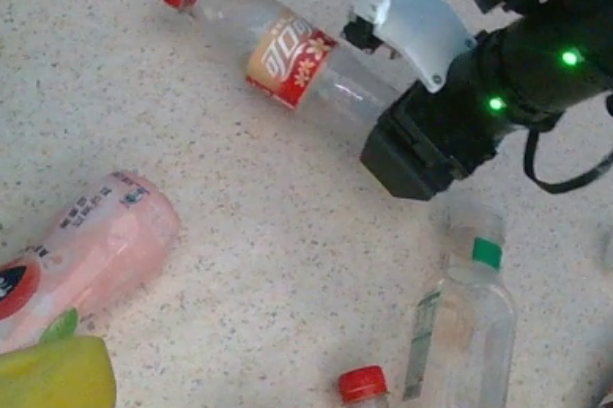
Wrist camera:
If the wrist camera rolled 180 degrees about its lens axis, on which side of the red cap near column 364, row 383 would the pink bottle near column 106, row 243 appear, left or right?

right

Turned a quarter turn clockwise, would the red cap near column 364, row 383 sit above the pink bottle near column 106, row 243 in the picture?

no

